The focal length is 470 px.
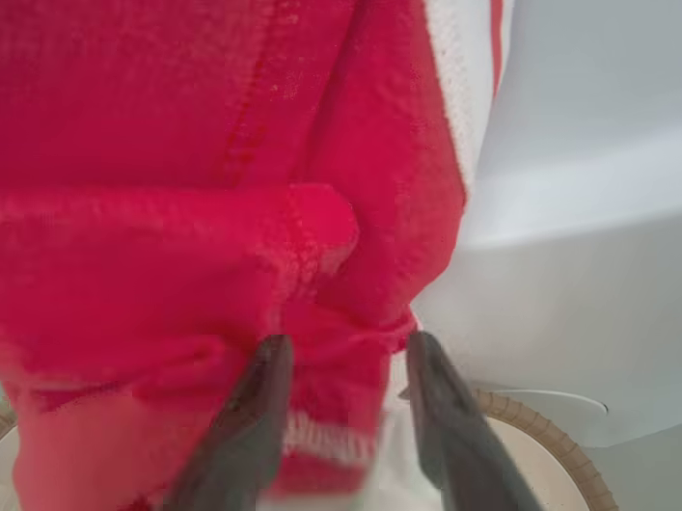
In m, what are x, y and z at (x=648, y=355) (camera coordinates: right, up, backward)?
(0.144, -0.047, -0.212)

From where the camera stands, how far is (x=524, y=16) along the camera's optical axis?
10.9 centimetres

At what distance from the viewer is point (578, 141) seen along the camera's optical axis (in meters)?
0.131

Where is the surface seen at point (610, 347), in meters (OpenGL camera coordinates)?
(0.124, -0.043, -0.211)

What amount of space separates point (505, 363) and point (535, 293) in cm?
6.0

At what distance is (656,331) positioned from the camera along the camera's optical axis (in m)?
0.197

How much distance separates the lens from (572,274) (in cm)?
17.3

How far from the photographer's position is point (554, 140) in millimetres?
132

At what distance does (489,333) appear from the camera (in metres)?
0.213

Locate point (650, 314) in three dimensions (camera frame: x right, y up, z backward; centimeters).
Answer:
(12.8, -2.5, -18.8)

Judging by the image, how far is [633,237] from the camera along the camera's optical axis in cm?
15.3

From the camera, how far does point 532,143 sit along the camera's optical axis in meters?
0.135

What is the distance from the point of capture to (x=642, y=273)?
0.551 feet
